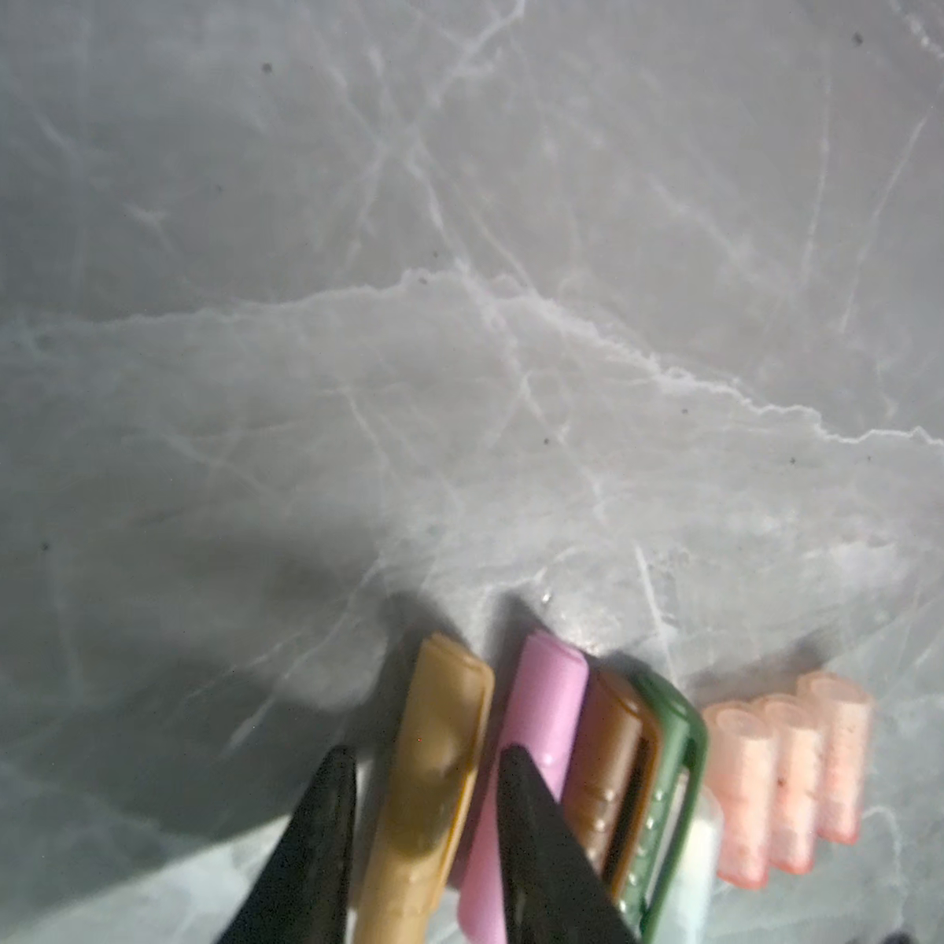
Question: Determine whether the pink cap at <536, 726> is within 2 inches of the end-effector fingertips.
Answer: yes

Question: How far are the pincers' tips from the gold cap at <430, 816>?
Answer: about 0.2 inches

